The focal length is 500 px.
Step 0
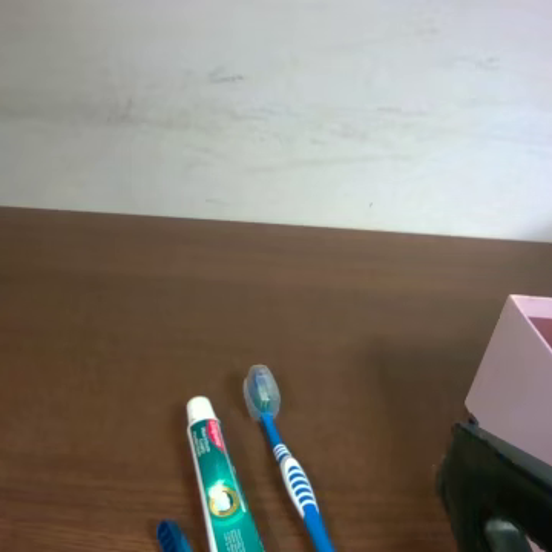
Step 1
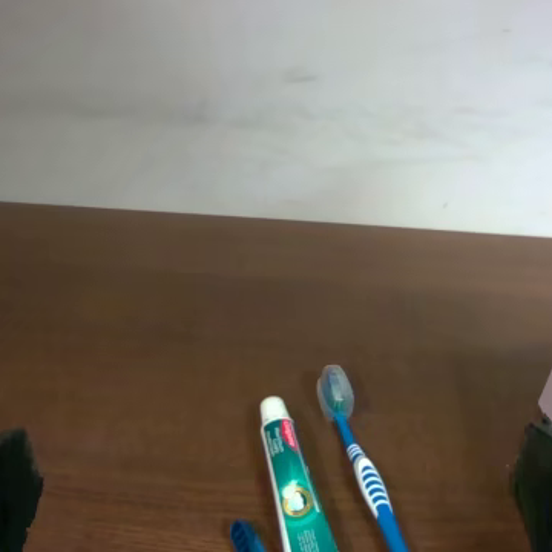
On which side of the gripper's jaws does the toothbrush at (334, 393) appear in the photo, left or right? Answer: right
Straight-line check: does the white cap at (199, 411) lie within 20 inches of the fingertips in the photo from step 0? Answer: yes
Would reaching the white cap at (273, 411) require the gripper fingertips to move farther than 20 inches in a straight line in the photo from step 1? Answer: no
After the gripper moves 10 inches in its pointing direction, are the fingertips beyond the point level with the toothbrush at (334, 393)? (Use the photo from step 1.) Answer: yes
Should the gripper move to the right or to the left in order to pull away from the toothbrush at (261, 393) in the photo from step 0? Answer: left
